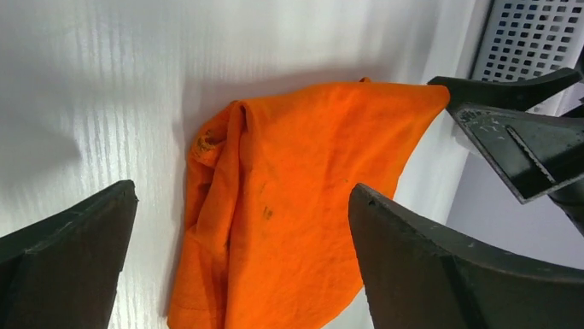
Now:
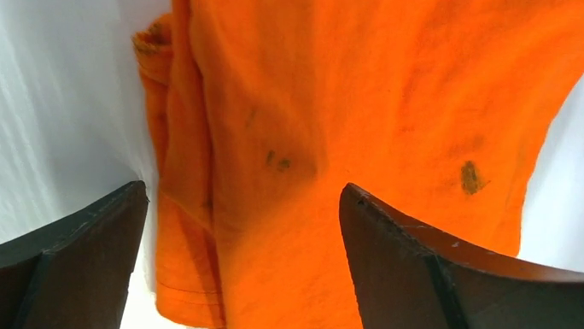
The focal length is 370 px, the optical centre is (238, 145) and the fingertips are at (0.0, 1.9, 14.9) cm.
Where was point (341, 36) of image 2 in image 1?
[303, 135]
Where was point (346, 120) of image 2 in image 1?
[301, 183]
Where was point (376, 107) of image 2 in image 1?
[316, 174]
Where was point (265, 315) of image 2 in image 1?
[246, 321]
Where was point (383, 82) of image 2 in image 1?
[320, 159]
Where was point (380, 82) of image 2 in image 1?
[318, 160]
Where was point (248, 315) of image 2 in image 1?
[238, 322]
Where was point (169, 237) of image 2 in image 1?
[190, 270]
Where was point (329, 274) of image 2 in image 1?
[282, 289]
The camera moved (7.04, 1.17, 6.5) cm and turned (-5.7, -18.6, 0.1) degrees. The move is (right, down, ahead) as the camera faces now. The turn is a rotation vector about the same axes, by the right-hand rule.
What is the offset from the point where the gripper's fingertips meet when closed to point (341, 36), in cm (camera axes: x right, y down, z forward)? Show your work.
Same point in image 1: (303, 135)
Lens distortion: small
Corrected for the turn = (303, 135) rotated by (5.7, 18.6, -0.1) degrees = (441, 94)
Shift in x = 441 − 341 = 100 px
Pixels from centre = 441 − 238 = 203 px
Depth = (focal length × move right − pixels from centre × move ahead) ÷ shift = (370 × 7.04 − 203 × 6.5) ÷ 100 = (2604.8 − 1319.5) ÷ 100 = 1285.3 ÷ 100 = 12.9 cm
Right of the camera = (x − centre x) × depth ÷ focal length = (341 − 238) × 12.9 ÷ 370 = 3.6 cm
Down from the camera = (y − centre y) × depth ÷ focal length = (36 − 145) × 12.9 ÷ 370 = -3.8 cm
Offset = (right, down, depth) − fingertips = (3.6, -3.8, 12.9) − (0.0, 1.9, 14.9) = (3.6, -5.7, -2.0) cm
Between the fingers? no
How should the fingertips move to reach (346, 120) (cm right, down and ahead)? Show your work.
Same point in image 1: (301, 183)
Lens distortion: small
Corrected for the turn = (301, 183) rotated by (5.7, 18.6, -0.1) degrees = (436, 148)
Shift in x = 436 − 346 = 90 px
Pixels from centre = 436 − 238 = 198 px
Depth = (focal length × move right − pixels from centre × move ahead) ÷ shift = (370 × 7.04 − 198 × 6.5) ÷ 90 = (2604.8 − 1287) ÷ 90 = 1317.8 ÷ 90 = 14.6 cm
Right of the camera = (x − centre x) × depth ÷ focal length = (346 − 238) × 14.6 ÷ 370 = 4.3 cm
Down from the camera = (y − centre y) × depth ÷ focal length = (120 − 145) × 14.6 ÷ 370 = -1.0 cm
Offset = (right, down, depth) − fingertips = (4.3, -1.0, 14.6) − (0.0, 1.9, 14.9) = (4.3, -2.9, -0.3) cm
Between the fingers? no
